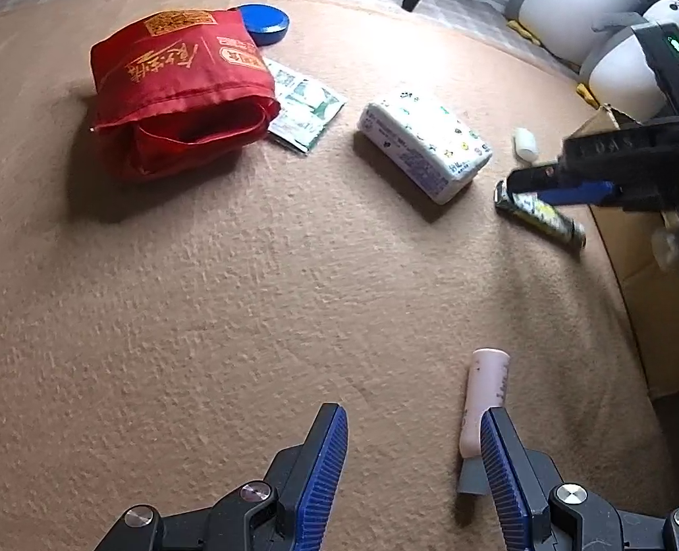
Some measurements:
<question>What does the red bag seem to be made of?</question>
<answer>It seems to be made of fabric.</answer>
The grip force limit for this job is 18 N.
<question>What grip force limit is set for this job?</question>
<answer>18 N</answer>
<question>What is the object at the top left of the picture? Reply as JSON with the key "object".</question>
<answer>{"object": "red bag"}</answer>
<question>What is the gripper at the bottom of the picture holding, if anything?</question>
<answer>Nothing, its jaws are empty.</answer>
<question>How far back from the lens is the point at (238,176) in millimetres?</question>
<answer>210 millimeters</answer>
